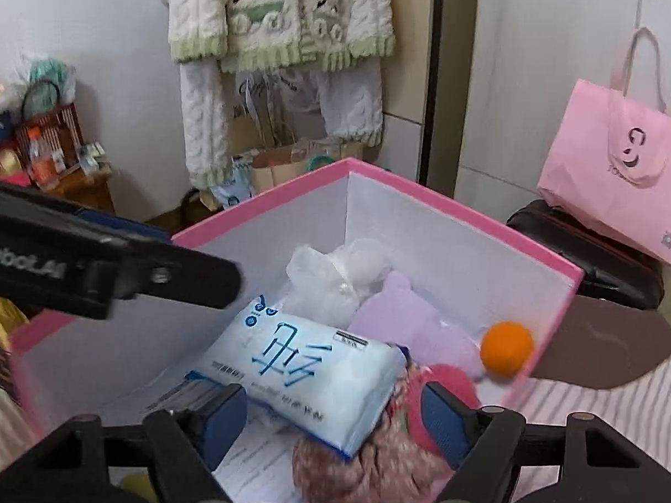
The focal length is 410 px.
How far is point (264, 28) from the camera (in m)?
0.75
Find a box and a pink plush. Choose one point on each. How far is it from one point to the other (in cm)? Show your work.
Box: at (479, 270), depth ≈ 28.4 cm
Pink plush: at (396, 316), depth ≈ 30.1 cm
Offset in the image plane ≈ 6.7 cm
Depth offset = 30.1 - 28.4 = 1.7 cm
Distance = √(offset in the image plane² + depth offset²) = √(6.7² + 1.7²) = 6.9 cm
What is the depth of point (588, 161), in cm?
62.7
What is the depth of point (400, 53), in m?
0.99
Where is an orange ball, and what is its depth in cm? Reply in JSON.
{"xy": [506, 346], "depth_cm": 26.6}
